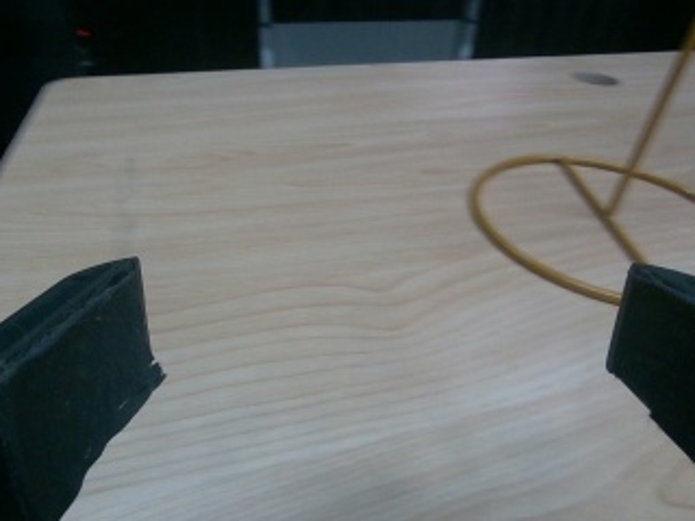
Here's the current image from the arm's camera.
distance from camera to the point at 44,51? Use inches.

46.7 inches.

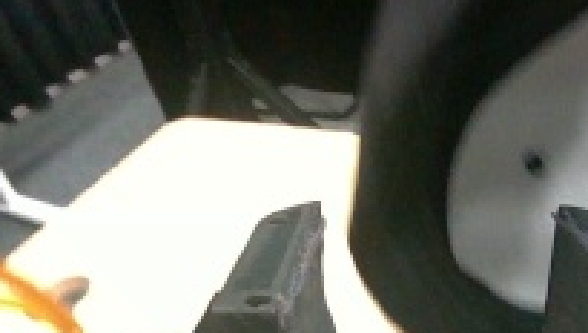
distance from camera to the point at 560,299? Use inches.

4.0 inches.

